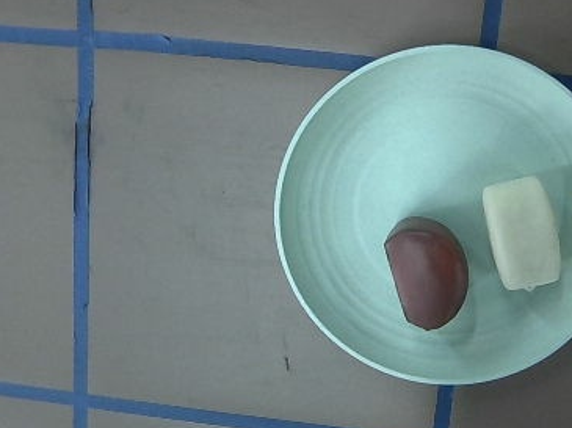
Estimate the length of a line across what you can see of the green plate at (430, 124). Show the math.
Real span ~ 19.7 cm
Edges: (449, 46), (449, 383)
Apparent span = 383 - 46 = 337 px
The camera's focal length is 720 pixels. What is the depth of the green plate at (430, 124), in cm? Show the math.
Depth = focal length * real span / apparent span = 720 * 19.7 / 337 = 42.1 cm
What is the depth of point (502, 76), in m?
0.41
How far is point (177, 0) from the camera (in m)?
0.43
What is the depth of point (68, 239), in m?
0.47
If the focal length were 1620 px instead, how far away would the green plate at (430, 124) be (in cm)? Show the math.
Depth = focal length * real span / apparent span = 1620 * 19.7 / 337 = 94.7 cm
